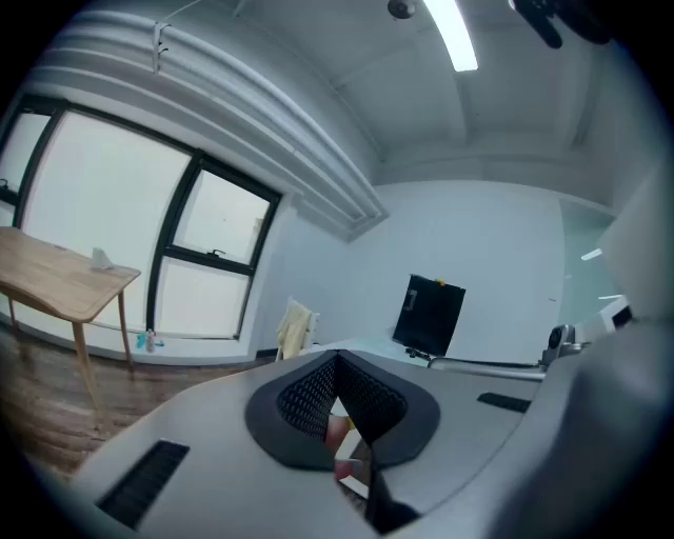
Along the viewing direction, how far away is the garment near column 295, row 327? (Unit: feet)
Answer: About 3.2ft.
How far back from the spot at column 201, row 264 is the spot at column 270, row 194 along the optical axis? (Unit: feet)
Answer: About 1.1ft.
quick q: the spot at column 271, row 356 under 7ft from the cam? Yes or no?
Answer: Yes.
